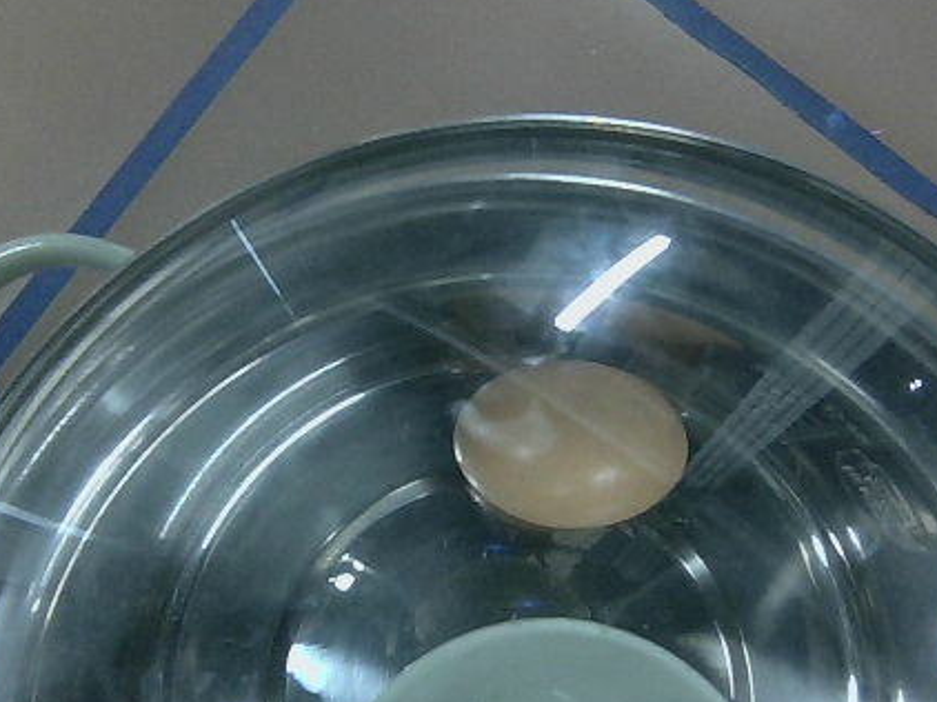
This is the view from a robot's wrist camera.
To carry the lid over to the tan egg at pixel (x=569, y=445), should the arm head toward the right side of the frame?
yes
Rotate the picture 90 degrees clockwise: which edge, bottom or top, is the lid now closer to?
top
